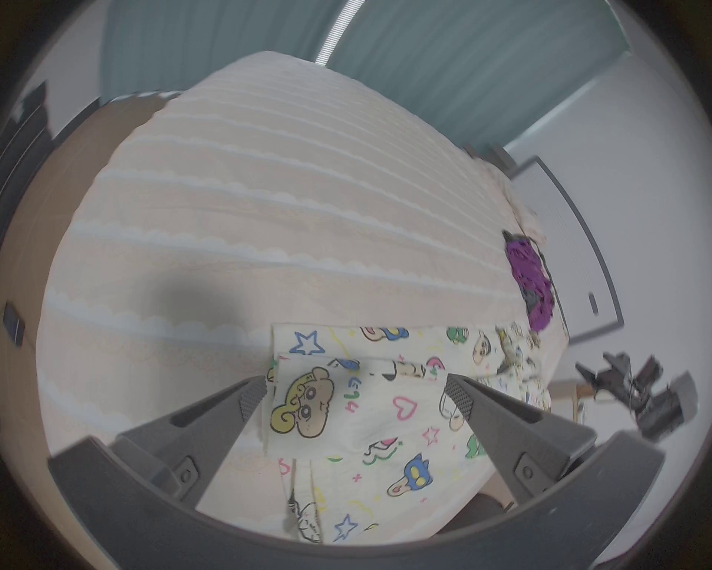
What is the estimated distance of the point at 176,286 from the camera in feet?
0.400

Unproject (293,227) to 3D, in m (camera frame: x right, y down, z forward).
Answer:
(-0.065, -0.062, 0.197)

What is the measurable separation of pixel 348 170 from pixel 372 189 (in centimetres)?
5.2

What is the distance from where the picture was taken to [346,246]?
0.726 ft

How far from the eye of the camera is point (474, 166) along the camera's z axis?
1008mm

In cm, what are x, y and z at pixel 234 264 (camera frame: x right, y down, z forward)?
(-10.6, -1.8, 15.4)

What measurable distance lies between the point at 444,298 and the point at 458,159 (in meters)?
0.946

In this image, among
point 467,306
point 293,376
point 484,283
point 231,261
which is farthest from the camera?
point 484,283

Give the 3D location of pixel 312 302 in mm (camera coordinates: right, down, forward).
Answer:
(-39, 16, 176)

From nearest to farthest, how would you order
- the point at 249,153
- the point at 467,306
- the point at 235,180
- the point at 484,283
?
the point at 235,180 < the point at 249,153 < the point at 467,306 < the point at 484,283

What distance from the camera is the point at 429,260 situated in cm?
29.3

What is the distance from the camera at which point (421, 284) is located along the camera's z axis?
26.0 cm

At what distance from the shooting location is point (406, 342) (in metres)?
0.204

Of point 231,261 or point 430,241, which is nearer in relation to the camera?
point 231,261

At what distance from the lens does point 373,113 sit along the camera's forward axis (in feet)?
1.629

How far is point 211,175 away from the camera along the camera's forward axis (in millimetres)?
170

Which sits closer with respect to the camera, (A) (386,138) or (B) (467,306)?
(B) (467,306)

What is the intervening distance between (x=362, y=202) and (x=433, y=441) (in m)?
0.314

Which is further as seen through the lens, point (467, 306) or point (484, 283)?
point (484, 283)

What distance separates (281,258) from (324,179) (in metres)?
0.147

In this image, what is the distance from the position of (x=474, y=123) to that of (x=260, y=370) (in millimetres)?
2096

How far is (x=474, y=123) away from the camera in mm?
1172

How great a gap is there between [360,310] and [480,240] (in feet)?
1.470
